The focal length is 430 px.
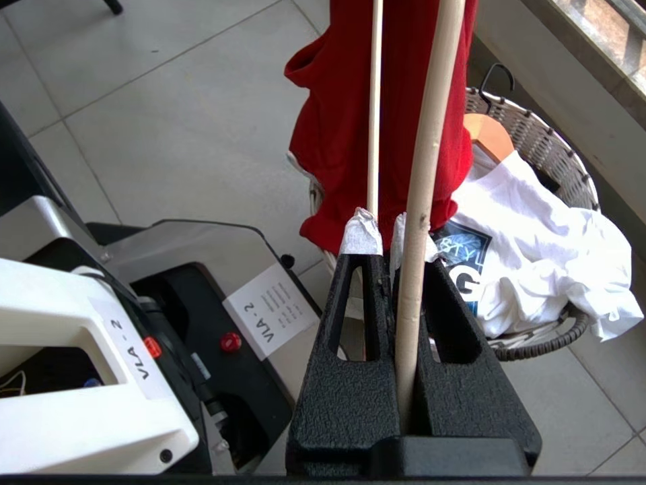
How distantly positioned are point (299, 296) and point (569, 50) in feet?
1.981

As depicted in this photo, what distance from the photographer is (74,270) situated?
1.341ft

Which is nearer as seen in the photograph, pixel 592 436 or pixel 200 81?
pixel 592 436

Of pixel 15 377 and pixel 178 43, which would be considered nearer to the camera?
pixel 15 377

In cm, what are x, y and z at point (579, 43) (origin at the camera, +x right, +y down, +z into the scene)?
(41.6, -32.2, 67.9)

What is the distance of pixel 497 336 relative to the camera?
1.624 ft

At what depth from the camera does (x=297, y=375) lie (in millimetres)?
586

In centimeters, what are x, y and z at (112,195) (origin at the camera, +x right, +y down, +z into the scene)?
(-44.7, -10.2, 95.7)

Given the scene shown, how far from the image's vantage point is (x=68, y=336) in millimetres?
357

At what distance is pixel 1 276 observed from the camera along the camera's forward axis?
29.2 cm

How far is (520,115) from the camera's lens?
579 mm

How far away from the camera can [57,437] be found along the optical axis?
0.243m

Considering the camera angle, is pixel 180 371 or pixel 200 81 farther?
pixel 200 81

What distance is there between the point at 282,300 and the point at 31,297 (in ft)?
1.115

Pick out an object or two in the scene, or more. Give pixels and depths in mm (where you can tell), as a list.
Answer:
- wooden hanger [488,131]
- white printed shirt [542,250]: 498 mm
- basket [548,149]: 572 mm

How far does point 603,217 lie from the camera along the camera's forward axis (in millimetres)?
502

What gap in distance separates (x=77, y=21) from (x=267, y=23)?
46.2 cm

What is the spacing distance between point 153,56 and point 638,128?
1012 mm
